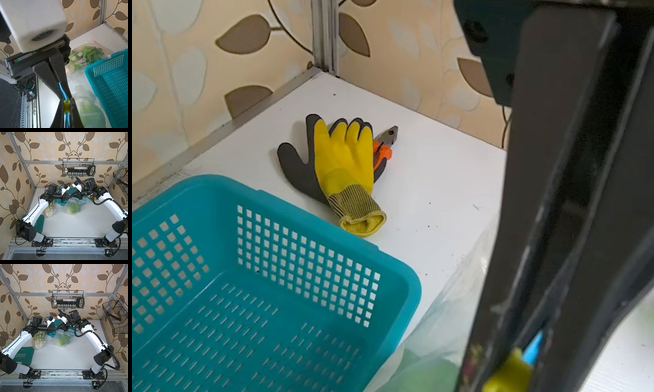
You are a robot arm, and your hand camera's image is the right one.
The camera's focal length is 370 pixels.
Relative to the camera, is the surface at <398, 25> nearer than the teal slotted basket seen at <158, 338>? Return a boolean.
False
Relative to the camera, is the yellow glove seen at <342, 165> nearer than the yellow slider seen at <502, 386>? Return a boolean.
False
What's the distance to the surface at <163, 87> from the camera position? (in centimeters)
57.5 centimeters.
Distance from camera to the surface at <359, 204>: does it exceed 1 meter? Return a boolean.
False
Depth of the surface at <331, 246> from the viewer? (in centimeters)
40.6 centimeters.
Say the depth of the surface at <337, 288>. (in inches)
16.9 inches.
